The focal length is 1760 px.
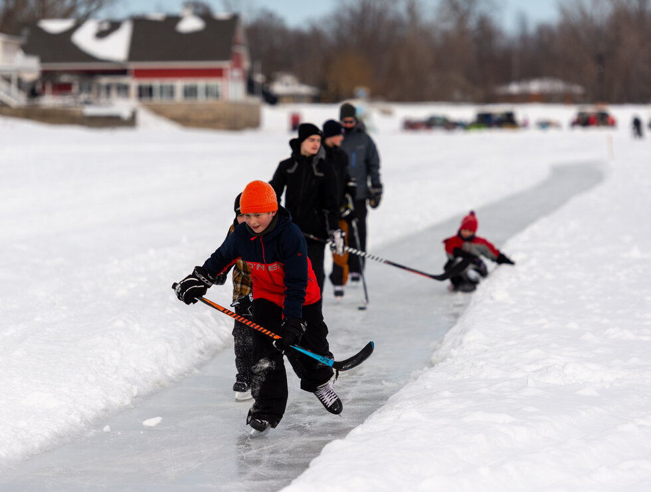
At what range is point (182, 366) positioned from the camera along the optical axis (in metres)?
12.2

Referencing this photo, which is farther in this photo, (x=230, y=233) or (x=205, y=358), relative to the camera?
(x=205, y=358)

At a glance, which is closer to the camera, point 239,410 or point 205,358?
point 239,410

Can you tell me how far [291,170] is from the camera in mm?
13281

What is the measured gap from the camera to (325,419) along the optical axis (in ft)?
33.0

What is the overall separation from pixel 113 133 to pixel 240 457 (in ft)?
219

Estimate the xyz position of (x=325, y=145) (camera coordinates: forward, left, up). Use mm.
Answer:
(15070, -3, 863)

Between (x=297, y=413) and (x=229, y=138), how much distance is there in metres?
69.5

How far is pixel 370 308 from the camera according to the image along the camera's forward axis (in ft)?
52.6

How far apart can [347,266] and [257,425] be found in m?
7.42

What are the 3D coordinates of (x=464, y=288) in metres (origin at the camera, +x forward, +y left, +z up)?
(17.66, -1.40, -0.43)

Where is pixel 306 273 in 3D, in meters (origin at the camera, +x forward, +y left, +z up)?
(9.20, 0.10, -0.14)

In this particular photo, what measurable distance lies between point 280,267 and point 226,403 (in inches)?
66.7

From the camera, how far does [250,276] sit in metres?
10.3

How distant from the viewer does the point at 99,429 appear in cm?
968

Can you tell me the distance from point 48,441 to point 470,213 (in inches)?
347

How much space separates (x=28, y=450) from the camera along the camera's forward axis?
8930mm

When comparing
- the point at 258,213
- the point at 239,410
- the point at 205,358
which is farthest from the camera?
the point at 205,358

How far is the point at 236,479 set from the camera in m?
8.24

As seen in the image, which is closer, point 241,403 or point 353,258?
point 241,403

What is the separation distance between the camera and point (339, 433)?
953 centimetres

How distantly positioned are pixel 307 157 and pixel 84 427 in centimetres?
412

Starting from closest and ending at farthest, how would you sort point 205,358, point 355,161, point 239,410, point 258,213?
1. point 258,213
2. point 239,410
3. point 205,358
4. point 355,161
